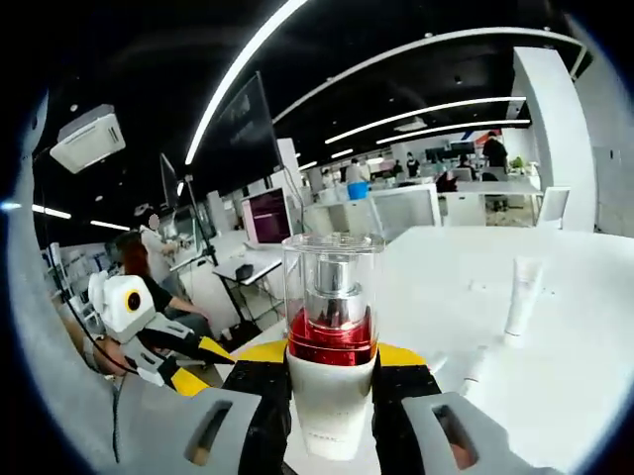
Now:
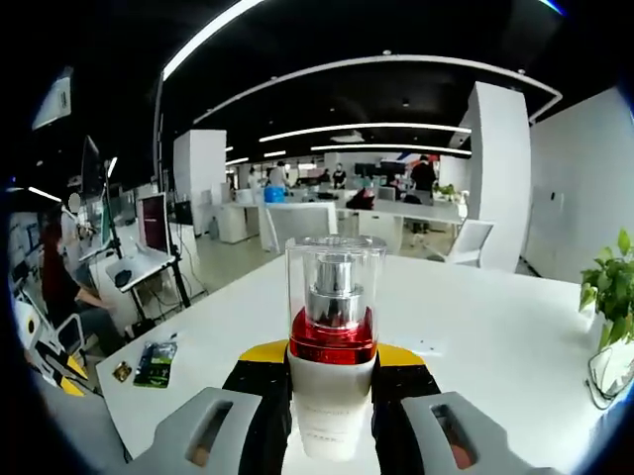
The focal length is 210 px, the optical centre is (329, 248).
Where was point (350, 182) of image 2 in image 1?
[423, 169]
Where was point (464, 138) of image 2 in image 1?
[519, 106]
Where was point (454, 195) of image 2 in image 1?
[524, 167]
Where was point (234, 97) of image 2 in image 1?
[293, 104]
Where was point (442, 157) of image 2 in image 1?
[503, 130]
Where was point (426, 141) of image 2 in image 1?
[485, 115]
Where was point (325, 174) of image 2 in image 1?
[397, 165]
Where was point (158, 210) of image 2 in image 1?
[274, 204]
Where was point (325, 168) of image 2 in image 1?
[395, 160]
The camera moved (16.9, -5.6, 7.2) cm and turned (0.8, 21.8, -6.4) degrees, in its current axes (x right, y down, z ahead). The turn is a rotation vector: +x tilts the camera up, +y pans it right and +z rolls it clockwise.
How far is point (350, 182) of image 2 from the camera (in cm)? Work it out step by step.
Same point in image 1: (423, 169)
Lens distortion: too large to triangulate
Depth ≈ 529.7 cm
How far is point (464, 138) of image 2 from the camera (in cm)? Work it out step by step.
Same point in image 1: (519, 106)
Lens distortion: too large to triangulate
Depth ≈ 400.3 cm
